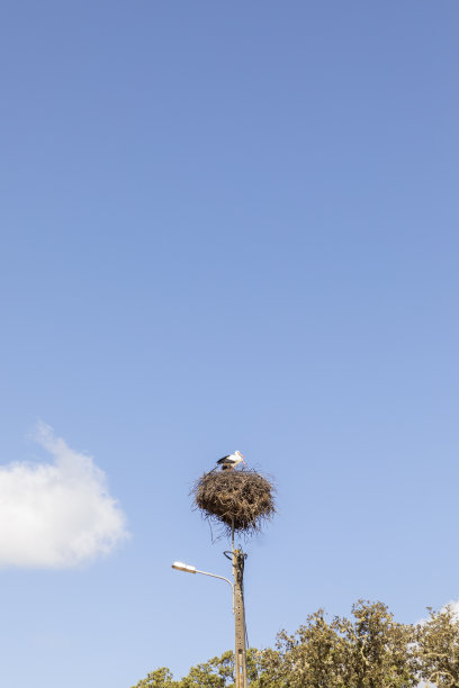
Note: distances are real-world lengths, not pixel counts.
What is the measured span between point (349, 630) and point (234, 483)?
845cm

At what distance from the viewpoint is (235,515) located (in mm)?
21875

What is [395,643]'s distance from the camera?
2655cm

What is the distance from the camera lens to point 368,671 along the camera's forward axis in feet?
84.8

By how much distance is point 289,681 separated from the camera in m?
30.2

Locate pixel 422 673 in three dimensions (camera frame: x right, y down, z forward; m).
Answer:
(8.18, 13.99, 30.48)

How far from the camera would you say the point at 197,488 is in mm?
22703

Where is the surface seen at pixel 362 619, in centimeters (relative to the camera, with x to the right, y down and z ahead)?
(481, 996, 2594)

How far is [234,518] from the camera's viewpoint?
2209cm

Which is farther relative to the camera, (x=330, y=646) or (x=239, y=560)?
(x=330, y=646)

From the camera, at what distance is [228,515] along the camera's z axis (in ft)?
72.1

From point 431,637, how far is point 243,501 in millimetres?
12329

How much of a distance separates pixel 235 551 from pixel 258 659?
59.9ft

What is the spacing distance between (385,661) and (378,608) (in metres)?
1.97

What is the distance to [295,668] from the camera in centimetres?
2700

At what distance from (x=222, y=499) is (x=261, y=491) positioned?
51.1 inches

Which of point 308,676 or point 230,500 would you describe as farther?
point 308,676

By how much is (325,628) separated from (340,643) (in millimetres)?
732

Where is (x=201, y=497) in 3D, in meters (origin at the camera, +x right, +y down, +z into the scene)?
(-0.86, 4.78, 22.39)

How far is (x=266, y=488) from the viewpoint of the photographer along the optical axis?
2242cm

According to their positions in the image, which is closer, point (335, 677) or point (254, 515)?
point (254, 515)
